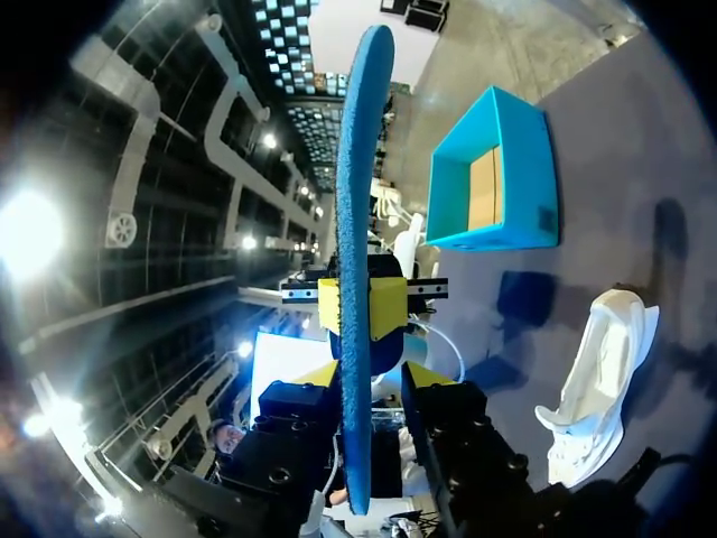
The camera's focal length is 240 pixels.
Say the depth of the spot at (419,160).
About 3.99 meters.
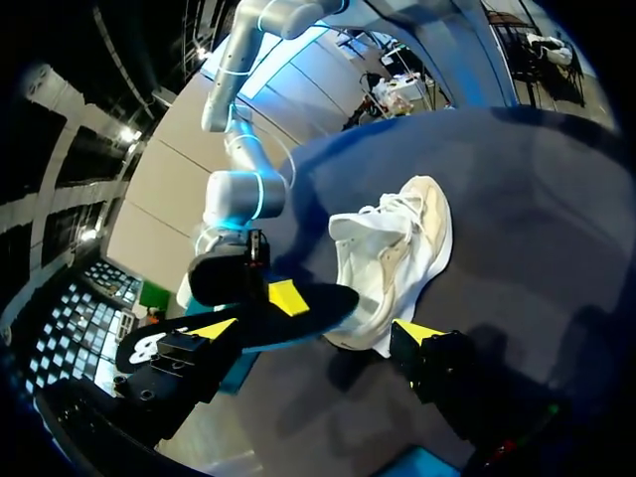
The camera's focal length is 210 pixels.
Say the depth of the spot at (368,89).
About 2.17 meters.
